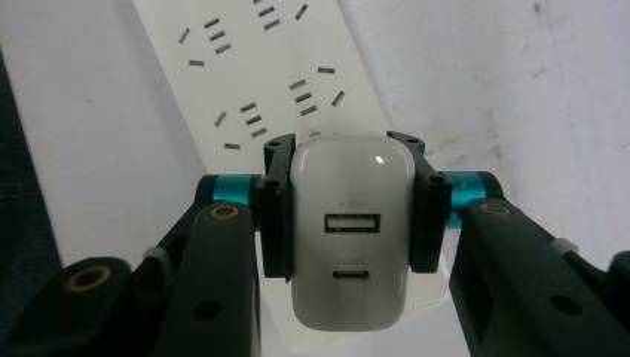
From the lens, the white USB charger located at 352,240 is about 9 centimeters away.
From where the picture was taken, the spot at pixel 623,188 is about 17 centimeters away.
Of the two, the spot at pixel 72,150 and the spot at pixel 174,78, the farther is the spot at pixel 72,150.
